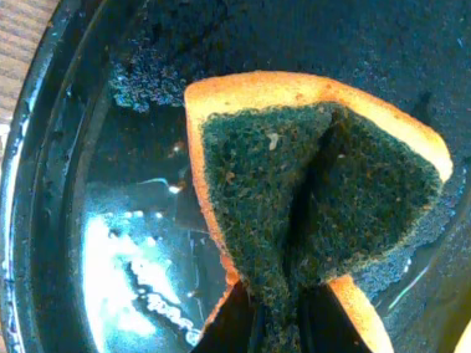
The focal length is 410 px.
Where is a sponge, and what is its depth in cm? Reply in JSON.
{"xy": [322, 168], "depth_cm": 7.9}
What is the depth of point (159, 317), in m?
0.15
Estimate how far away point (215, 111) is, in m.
0.07
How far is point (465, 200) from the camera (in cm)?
17.9
